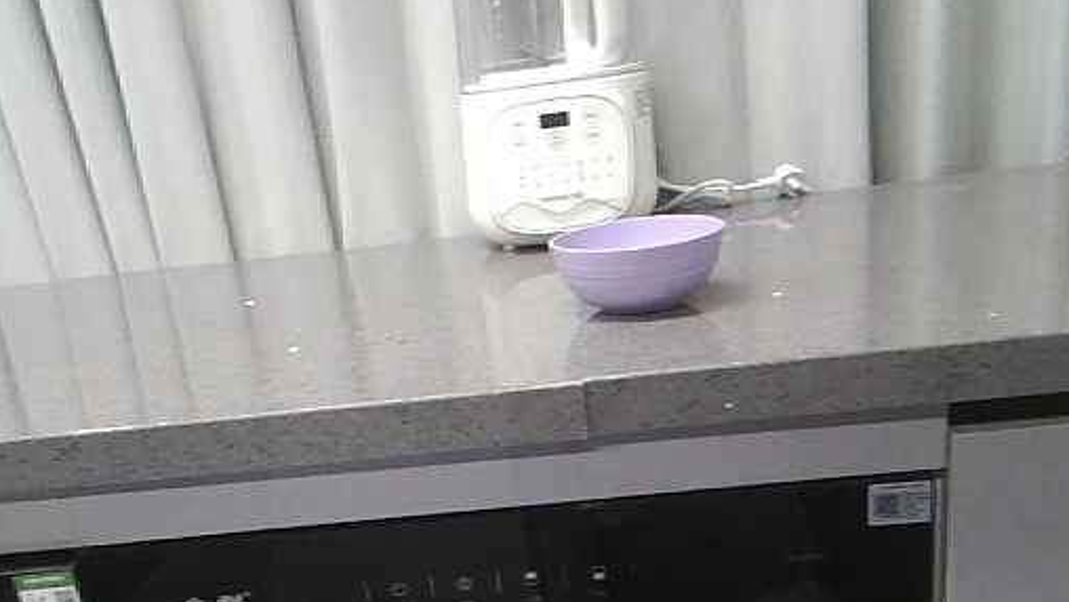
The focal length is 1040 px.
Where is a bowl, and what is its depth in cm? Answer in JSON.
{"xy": [634, 264], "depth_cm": 75.3}
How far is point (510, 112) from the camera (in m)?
1.047
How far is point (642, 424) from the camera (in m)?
0.673
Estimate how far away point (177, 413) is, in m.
0.717
